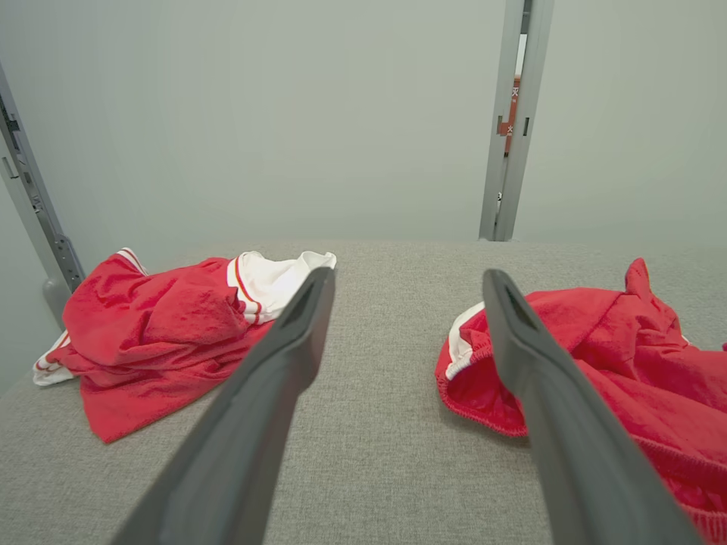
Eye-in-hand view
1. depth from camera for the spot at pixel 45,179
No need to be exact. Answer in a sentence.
The camera is separated from the spot at pixel 45,179 by 824 mm.
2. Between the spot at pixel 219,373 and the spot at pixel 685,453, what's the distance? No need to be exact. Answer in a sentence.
In the real scene, the spot at pixel 219,373 and the spot at pixel 685,453 are separated by 295 mm, point to point.
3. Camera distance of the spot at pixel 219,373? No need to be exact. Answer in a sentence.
Looking through the camera, the spot at pixel 219,373 is about 283 mm away.
